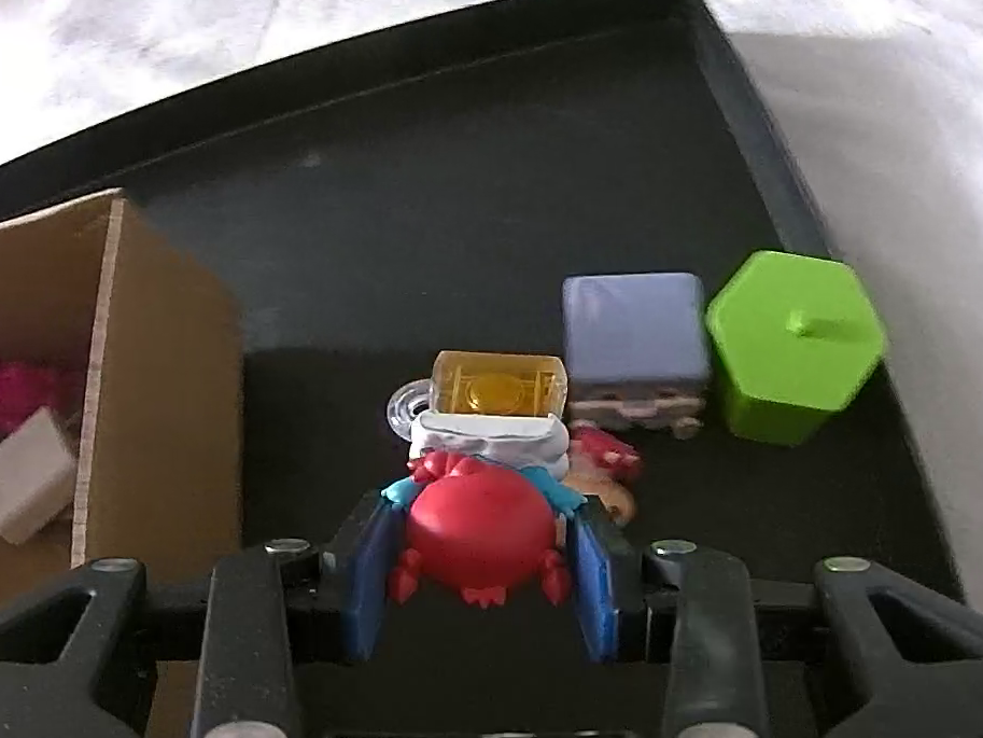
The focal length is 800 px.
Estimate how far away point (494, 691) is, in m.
0.249
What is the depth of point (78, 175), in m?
0.392
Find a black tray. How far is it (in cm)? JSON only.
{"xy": [720, 61], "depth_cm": 33.5}
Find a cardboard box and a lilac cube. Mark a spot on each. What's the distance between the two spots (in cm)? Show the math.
Cardboard box: at (160, 309), depth: about 24.2 cm
Lilac cube: at (634, 325), depth: about 26.0 cm
Offset across the image: about 15.3 cm
Depth offset = 26.0 - 24.2 = 1.8 cm
Straight-line distance = sqrt(offset across the image^2 + depth offset^2) = sqrt(15.3^2 + 1.8^2) = 15.4 cm
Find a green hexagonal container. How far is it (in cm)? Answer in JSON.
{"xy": [796, 342], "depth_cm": 24.3}
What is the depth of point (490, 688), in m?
0.250
